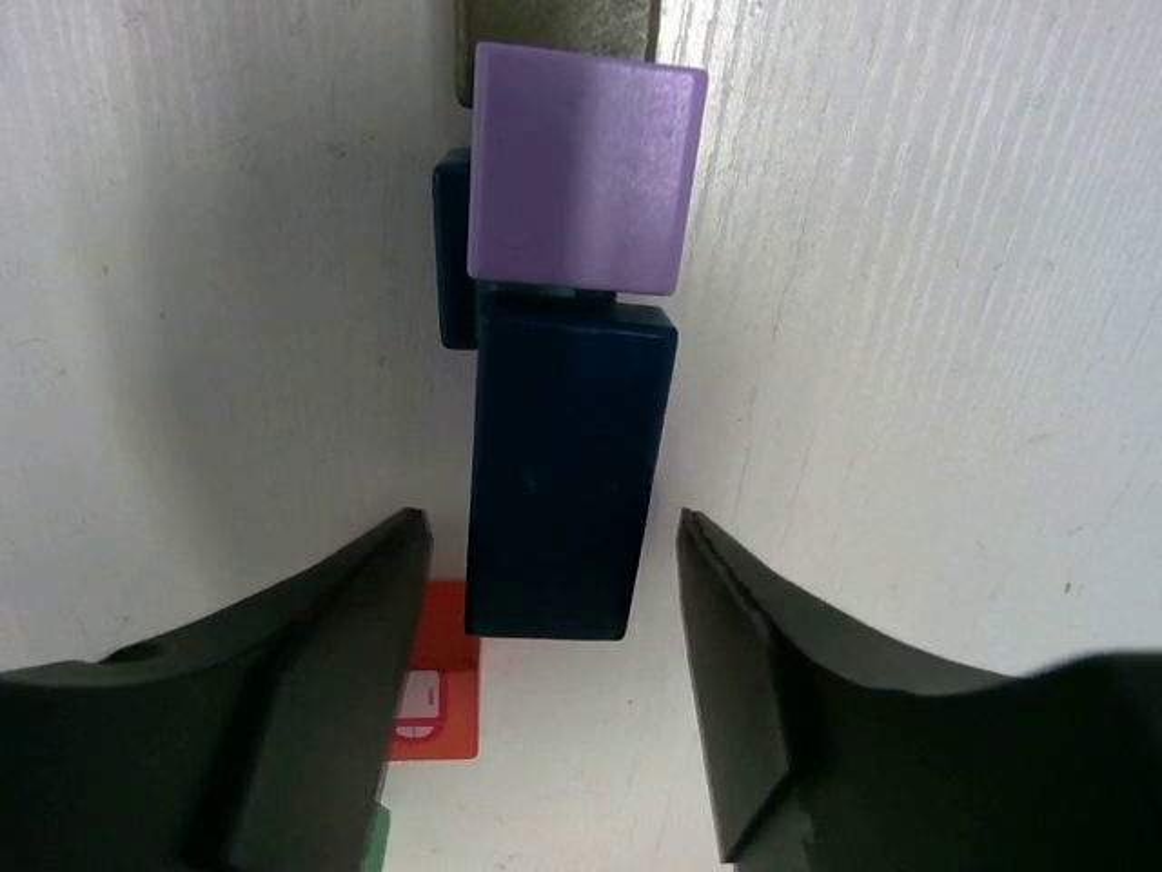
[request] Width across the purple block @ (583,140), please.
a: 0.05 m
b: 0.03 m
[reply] b: 0.03 m
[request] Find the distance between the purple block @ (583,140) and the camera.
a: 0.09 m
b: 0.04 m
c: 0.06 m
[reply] a: 0.09 m
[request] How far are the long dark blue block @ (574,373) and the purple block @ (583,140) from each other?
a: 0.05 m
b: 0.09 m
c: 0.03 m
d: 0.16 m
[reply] c: 0.03 m
